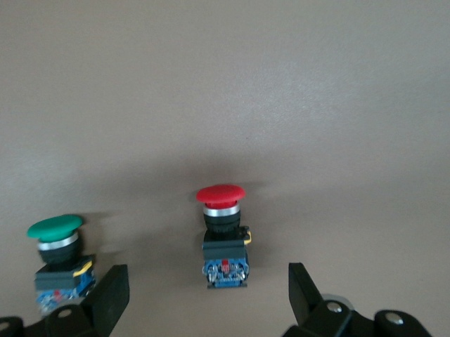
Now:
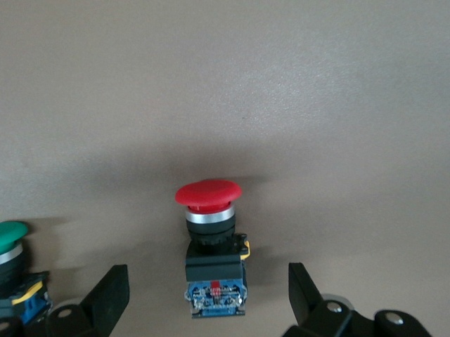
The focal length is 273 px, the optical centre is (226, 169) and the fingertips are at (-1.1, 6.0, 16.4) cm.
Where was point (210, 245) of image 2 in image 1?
[221, 232]
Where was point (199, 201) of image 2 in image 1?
[213, 200]
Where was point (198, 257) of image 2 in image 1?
[212, 241]
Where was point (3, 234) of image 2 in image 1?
[64, 224]
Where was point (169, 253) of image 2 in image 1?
[191, 238]
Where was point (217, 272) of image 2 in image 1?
[226, 253]
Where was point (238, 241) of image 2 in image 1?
[242, 231]
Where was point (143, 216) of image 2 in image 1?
[169, 211]
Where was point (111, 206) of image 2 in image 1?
[145, 203]
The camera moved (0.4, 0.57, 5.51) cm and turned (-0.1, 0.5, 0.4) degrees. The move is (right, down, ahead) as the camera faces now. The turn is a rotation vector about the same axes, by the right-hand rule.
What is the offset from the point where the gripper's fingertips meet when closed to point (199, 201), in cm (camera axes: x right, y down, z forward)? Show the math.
In image 1: (213, 200)
Lens distortion: small
Without the rotation = (213, 200) rotated by (0.1, -0.5, -0.4) degrees = (211, 200)
Parallax in x = 211 − 199 = 12 px
Pixels from centre = 211 − 226 = -15 px
Depth = (focal length × move right − pixels from centre × move ahead) ÷ parallax = (273 × 0.4 − (-15) × 5.51) ÷ 12 = (109.2 − (-82.65)) ÷ 12 = 191.85 ÷ 12 = 16.0 cm
Right of the camera = (x − centre x) × depth ÷ focal length = (199 − 226) × 16.0 ÷ 273 = -1.6 cm
Down from the camera = (y − centre y) × depth ÷ focal length = (201 − 169) × 16.0 ÷ 273 = 1.9 cm
From the fingertips = (right, down, depth) − fingertips = (-1.6, 1.9, 16.0) − (-1.1, 6.0, 16.4) = (-0.5, -4.1, -0.4) cm
Between the fingers? no
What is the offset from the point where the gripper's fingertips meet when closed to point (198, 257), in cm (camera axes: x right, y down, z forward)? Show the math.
In image 1: (212, 241)
Lens distortion: small
Without the rotation = (212, 241) rotated by (0.1, -0.5, -0.4) degrees = (210, 241)
Parallax in y = 241 − 257 = -16 px
Pixels from centre = 241 − 169 = 72 px
Depth = (focal length × move down − pixels from centre × move ahead) ÷ parallax = (273 × 0.57 − 72 × 5.51) ÷ (-16) = (155.61 − 396.72) ÷ (-16) = -241.11 ÷ (-16) = 15.1 cm
Right of the camera = (x − centre x) × depth ÷ focal length = (198 − 226) × 15.1 ÷ 273 = -1.5 cm
Down from the camera = (y − centre y) × depth ÷ focal length = (257 − 169) × 15.1 ÷ 273 = 4.9 cm
From the fingertips = (right, down, depth) − fingertips = (-1.5, 4.9, 15.1) − (-1.1, 6.0, 16.4) = (-0.4, -1.1, -1.3) cm
Between the fingers? maybe
